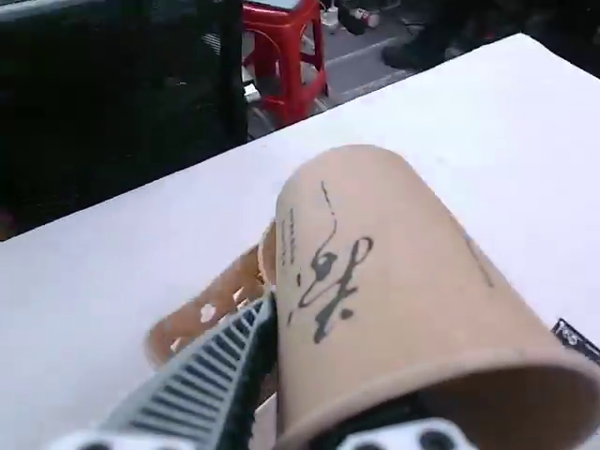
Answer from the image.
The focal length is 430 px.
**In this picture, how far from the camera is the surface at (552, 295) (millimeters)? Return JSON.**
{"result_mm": 394}

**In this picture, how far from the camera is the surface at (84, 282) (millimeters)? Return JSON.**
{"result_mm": 399}

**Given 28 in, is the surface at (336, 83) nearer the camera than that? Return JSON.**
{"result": false}

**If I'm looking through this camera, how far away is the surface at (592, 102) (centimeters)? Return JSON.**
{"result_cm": 51.6}

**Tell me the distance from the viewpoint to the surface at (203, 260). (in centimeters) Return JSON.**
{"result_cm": 41.0}

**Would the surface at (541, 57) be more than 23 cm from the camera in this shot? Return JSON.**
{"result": true}

